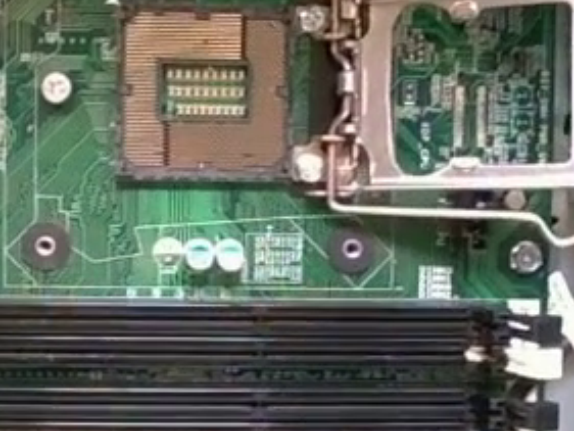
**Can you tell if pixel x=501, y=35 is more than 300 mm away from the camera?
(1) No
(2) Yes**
1

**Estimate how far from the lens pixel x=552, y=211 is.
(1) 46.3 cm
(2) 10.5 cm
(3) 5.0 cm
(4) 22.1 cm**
4

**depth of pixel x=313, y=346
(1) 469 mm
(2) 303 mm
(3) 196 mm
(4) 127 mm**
3

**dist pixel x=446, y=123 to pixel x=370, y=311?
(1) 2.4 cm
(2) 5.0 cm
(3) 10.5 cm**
2

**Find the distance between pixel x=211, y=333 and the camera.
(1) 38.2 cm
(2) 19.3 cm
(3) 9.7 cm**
2

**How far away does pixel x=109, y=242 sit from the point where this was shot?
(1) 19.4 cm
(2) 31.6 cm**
1

